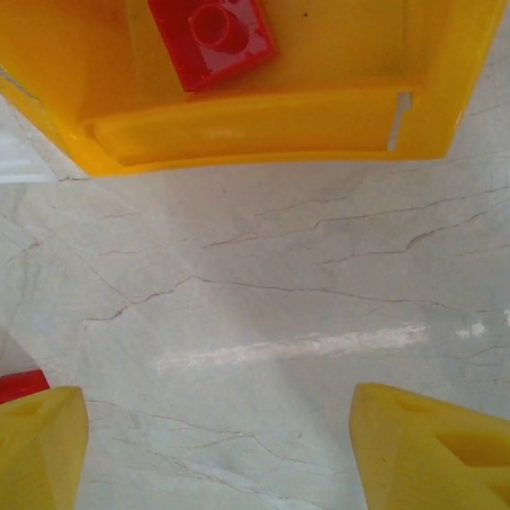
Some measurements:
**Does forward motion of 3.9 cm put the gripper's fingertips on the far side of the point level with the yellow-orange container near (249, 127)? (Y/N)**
N

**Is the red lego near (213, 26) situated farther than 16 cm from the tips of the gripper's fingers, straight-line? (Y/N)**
N

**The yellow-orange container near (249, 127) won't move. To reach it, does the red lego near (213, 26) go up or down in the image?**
down

